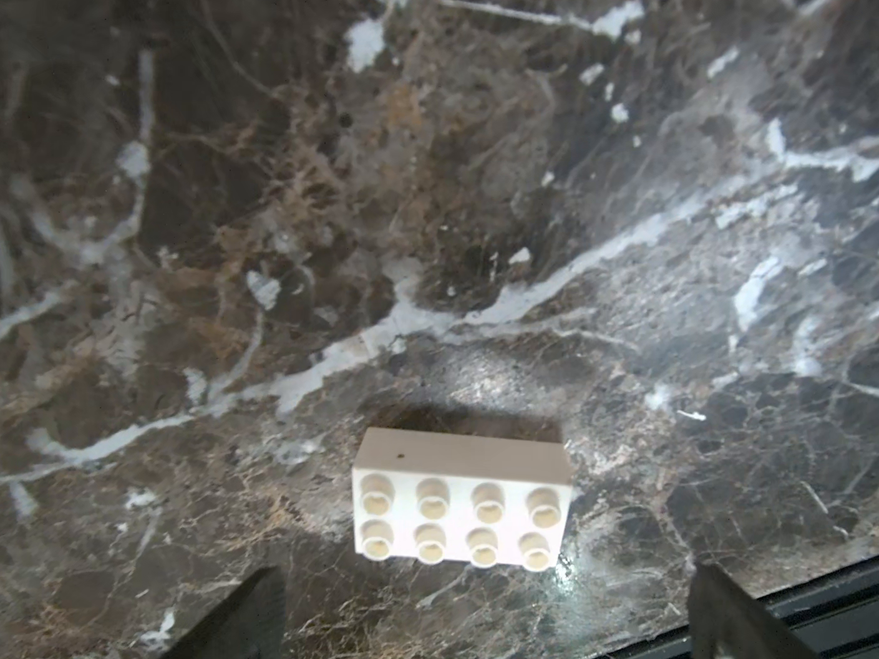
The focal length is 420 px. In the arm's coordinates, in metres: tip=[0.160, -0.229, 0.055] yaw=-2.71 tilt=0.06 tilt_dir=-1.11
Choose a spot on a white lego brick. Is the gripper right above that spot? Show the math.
White lego brick: pixel (451, 497)
Going straight down, the gripper lands at: (486, 502)
Offset right in the picture: about -0.010 m
Offset up in the picture: about 0.001 m
Picture right, in the arm's axes = (cos(yaw), sin(yaw)) = (cos(-2.71), sin(-2.71)) = (-0.908, -0.418)
Picture up, in the arm's axes = (-sin(yaw), cos(yaw)) = (0.418, -0.908)
Move = offset right * picture right + offset up * picture up = -0.010 * (-0.908, -0.418) + 0.001 * (0.418, -0.908) = (0.009, 0.003) m
Goal = tip + move = (0.160, -0.229) + (0.009, 0.003) = (0.169, -0.226) m
Length of the move = sqrt(0.009^2 + 0.003^2) = 0.009 m
Lined up (within 0.02 m)? 0.009 < 0.02, so yes
